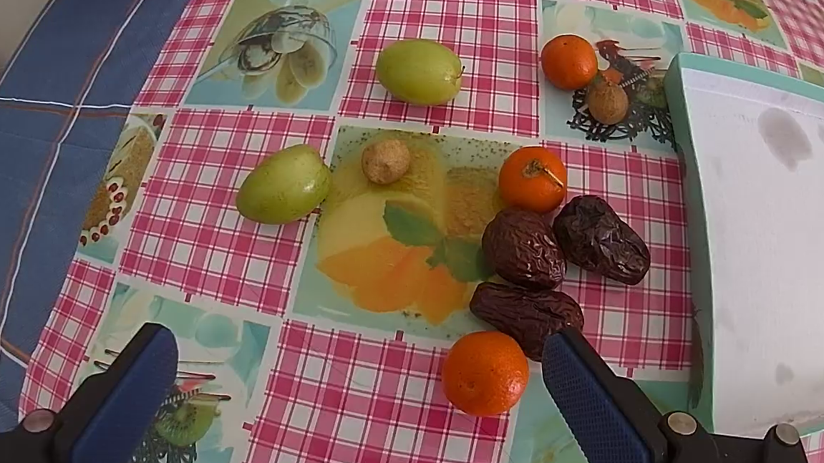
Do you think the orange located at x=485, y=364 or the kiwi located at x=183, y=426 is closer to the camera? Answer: The orange
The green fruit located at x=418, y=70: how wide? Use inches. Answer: ~2.0 in
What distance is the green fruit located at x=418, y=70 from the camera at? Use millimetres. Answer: ~235 mm
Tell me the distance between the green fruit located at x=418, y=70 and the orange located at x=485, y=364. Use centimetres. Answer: ~15.6 cm
